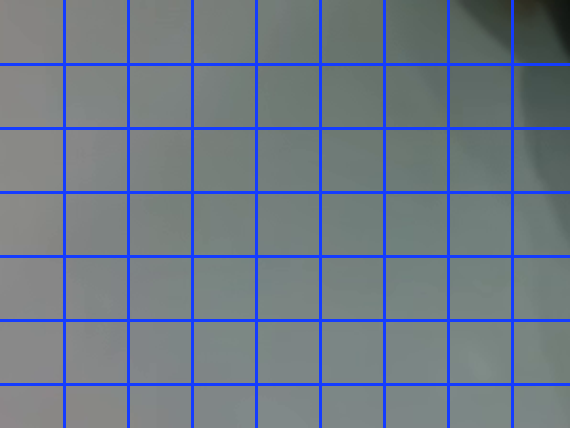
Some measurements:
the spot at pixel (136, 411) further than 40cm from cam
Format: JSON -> {"estimate": false}
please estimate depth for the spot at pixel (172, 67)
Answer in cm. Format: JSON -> {"estimate_cm": 20.1}
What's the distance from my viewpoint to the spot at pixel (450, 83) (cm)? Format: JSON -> {"estimate_cm": 21.2}
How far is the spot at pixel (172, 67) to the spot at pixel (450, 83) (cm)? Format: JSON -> {"estimate_cm": 5.0}
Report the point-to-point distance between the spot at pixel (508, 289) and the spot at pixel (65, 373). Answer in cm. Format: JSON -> {"estimate_cm": 7.7}
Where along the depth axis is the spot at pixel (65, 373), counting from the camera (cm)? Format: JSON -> {"estimate_cm": 18.7}
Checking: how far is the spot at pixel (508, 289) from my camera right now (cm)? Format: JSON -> {"estimate_cm": 20.7}
